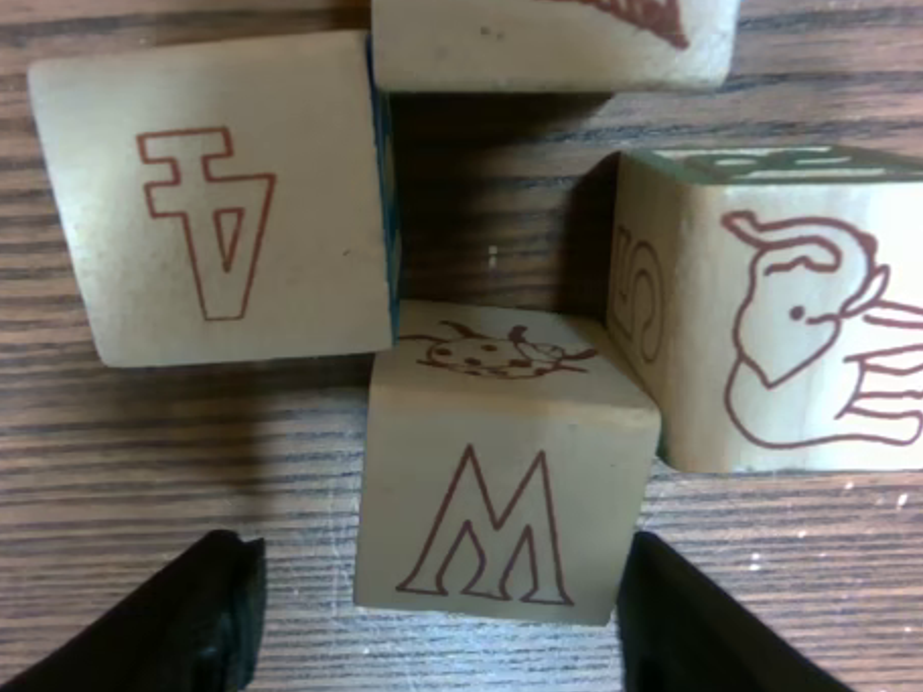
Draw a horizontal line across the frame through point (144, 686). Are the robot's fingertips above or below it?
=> above
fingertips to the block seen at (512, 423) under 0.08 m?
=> yep
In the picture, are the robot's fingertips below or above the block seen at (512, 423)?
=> below
